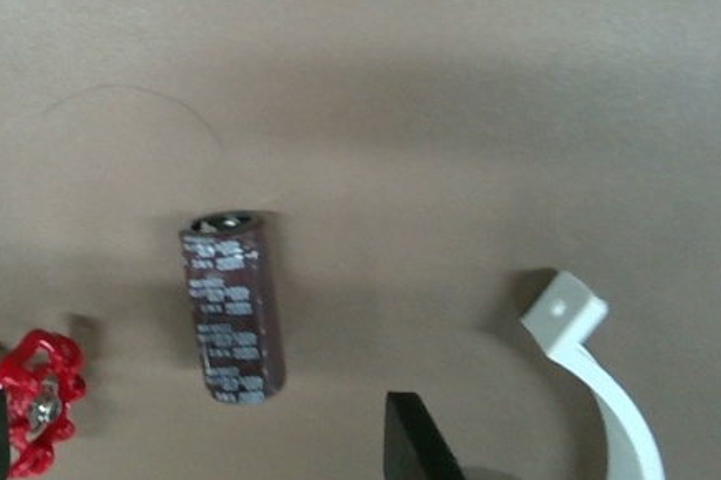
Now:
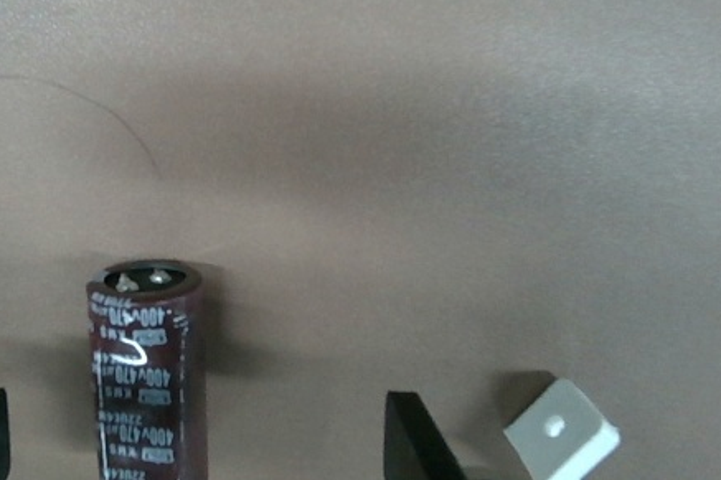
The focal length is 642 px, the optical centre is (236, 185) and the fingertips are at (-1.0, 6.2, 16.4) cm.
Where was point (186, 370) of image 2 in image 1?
[260, 286]
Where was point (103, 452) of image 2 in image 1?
[204, 356]
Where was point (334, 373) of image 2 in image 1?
[377, 285]
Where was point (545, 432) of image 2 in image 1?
[551, 313]
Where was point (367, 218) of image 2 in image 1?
[387, 161]
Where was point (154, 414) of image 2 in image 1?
[240, 322]
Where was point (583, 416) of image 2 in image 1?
[580, 297]
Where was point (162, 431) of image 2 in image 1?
[247, 334]
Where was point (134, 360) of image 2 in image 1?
[220, 282]
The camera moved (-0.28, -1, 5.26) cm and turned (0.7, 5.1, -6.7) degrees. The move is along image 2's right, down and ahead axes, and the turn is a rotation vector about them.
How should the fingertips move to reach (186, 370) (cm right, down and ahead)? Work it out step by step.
Match in image 1: (260, 286)
Lens distortion: small
With the camera's turn undone = (260, 286) rotated by (-0.7, -5.1, 6.7) degrees = (190, 293)
Shift in y = 293 - 370 = -77 px
Pixels from centre = 293 - 185 = 108 px
Depth = (focal length × move down - pixels from centre × move ahead) / shift = (642 × (-1) - 108 × 5.26) / (-77) = (-642 - 568.08) / (-77) = -1210.08 / (-77) = 15.7 cm
Right of the camera = (x - centre x) × depth / focal length = (186 - 236) × 15.7 / 642 = -1.2 cm
Down from the camera = (y - centre y) × depth / focal length = (370 - 185) × 15.7 / 642 = 4.5 cm
From the fingertips = (right, down, depth) - fingertips = (-1.2, 4.5, 15.7) - (-1.0, 6.2, 16.4) = (-0.2, -1.7, -0.7) cm
Between the fingers? maybe
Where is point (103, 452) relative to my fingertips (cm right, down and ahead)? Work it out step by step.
Match in image 1: (204, 356)
Lens distortion: small
With the camera's turn undone = (204, 356) rotated by (-0.7, -5.1, 6.7) degrees = (126, 358)
Shift in y = 358 - 452 = -94 px
Pixels from centre = 358 - 185 = 173 px
Depth = (focal length × move down - pixels from centre × move ahead) / shift = (642 × (-1) - 173 × 5.26) / (-94) = (-642 - 909.98) / (-94) = -1551.98 / (-94) = 16.5 cm
Right of the camera = (x - centre x) × depth / focal length = (103 - 236) × 16.5 / 642 = -3.4 cm
Down from the camera = (y - centre y) × depth / focal length = (452 - 185) × 16.5 / 642 = 6.9 cm
From the fingertips = (right, down, depth) - fingertips = (-3.4, 6.9, 16.5) - (-1.0, 6.2, 16.4) = (-2.4, 0.7, 0.1) cm
Between the fingers? maybe
